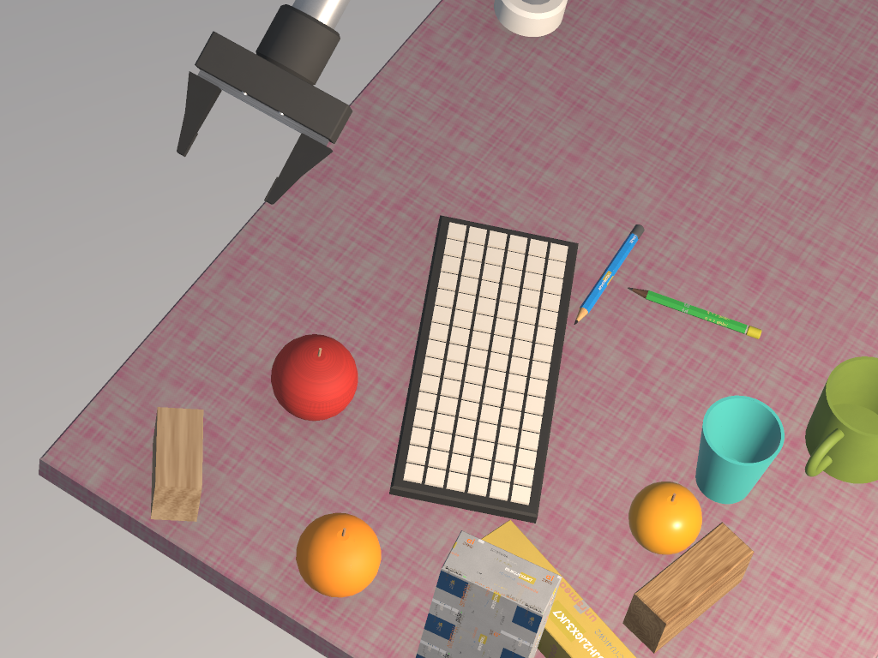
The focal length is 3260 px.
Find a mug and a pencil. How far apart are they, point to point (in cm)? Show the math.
Mug: pixel (846, 424), depth ~ 285.0 cm
Pencil: pixel (699, 313), depth ~ 298.1 cm
Difference in the image plane ~ 15.4 cm
Depth difference = 298.1 - 285.0 = 13.1 cm
Total distance = sqrt(difference in the image plane**2 + depth difference**2) = sqrt(15.4**2 + 13.1**2) = 20.2 cm
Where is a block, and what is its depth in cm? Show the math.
Location: (688, 587)
Edge pixels: (633, 632), (743, 541)
Apparent size = sqrt((743 - 633)**2 + (632 - 541)**2) = 143 px
Physical size ~ 12.3 cm
Depth = focal length * physical size / apparent size = 3260 * 12.3 / 143 = 280.4 cm
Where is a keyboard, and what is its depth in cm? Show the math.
Location: (485, 370)
Edge pixels: (414, 355), (557, 381)
Apparent size = sqrt((557 - 414)**2 + (381 - 355)**2) = 145 px
Physical size ~ 13.0 cm
Depth = focal length * physical size / apparent size = 3260 * 13.0 / 145 = 292.3 cm
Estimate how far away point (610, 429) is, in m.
2.90
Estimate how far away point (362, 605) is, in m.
2.77
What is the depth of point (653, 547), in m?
2.81
